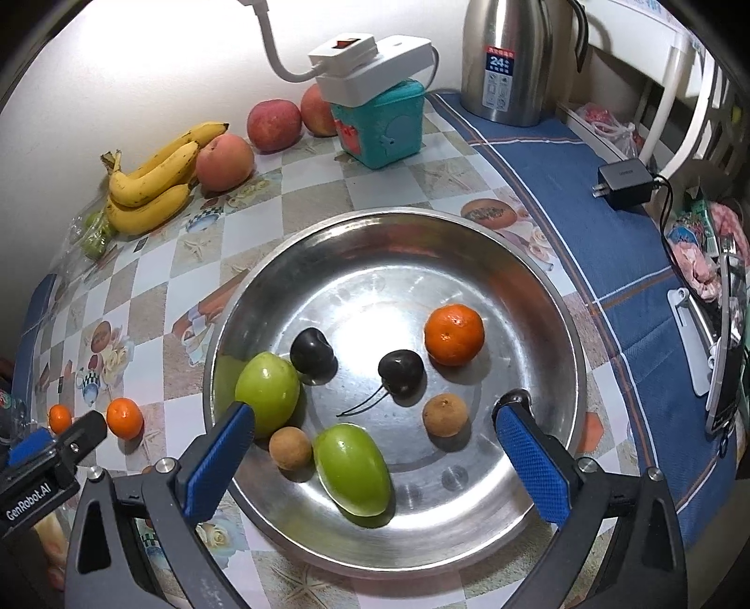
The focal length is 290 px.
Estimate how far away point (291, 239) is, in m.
0.194
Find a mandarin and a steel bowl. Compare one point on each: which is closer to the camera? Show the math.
Mandarin: pixel (453, 333), depth ≈ 15.4 cm
Steel bowl: pixel (398, 216), depth ≈ 19.4 cm
Comparison: 15.4 < 19.4
Closer to the camera: mandarin
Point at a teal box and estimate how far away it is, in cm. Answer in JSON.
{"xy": [382, 124], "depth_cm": 21.6}
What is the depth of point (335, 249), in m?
0.203
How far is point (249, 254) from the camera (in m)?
0.235
